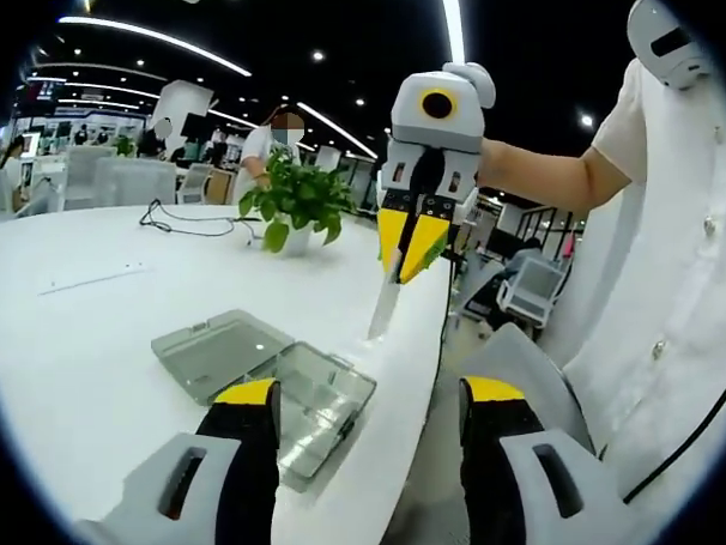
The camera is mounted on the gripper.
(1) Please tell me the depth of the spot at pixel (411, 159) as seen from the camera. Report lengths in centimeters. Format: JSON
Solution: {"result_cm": 19.0}
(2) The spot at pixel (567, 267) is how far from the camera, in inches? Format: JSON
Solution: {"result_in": 81.7}
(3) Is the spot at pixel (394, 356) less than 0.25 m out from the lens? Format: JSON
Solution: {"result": false}
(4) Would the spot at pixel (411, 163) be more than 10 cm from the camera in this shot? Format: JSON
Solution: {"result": true}
